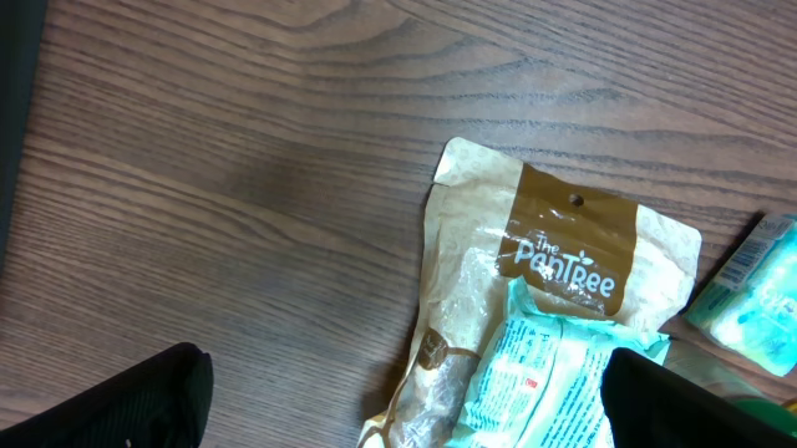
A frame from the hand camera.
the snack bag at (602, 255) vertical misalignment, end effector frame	Down 1.3 inches.
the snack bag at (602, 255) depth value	8.2 inches.
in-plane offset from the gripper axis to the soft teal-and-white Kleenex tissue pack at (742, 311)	Right 7.2 inches, then down 2.4 inches.
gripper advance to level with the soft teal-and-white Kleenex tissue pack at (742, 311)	3.9 inches.
